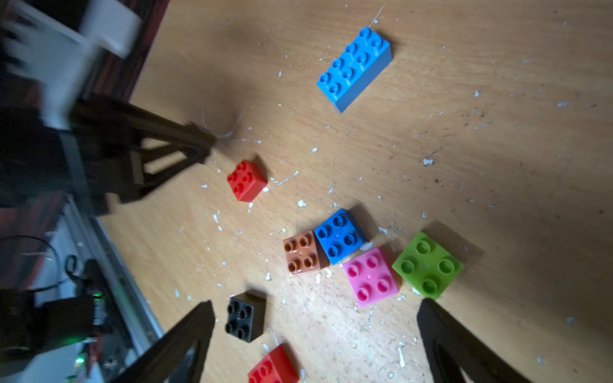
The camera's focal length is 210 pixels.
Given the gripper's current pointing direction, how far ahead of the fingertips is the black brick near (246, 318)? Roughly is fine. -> 6 centimetres
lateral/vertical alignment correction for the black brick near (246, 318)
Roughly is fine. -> 6 centimetres left, then 10 centimetres down
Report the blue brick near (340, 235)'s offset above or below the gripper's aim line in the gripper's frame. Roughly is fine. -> 2 centimetres down
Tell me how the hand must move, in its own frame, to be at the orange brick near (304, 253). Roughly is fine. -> 1 centimetre left, then 4 centimetres down, then 8 centimetres forward
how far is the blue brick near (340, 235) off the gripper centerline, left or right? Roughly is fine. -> 2 centimetres right
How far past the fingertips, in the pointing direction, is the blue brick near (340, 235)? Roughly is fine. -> 8 centimetres
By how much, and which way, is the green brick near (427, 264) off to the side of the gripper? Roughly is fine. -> 8 centimetres right
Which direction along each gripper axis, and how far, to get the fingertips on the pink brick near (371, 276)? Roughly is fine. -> 4 centimetres right, then 4 centimetres down, then 5 centimetres forward
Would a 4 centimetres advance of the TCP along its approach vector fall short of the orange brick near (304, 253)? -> yes
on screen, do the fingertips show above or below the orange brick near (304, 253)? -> below
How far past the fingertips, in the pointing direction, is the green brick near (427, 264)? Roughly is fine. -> 4 centimetres
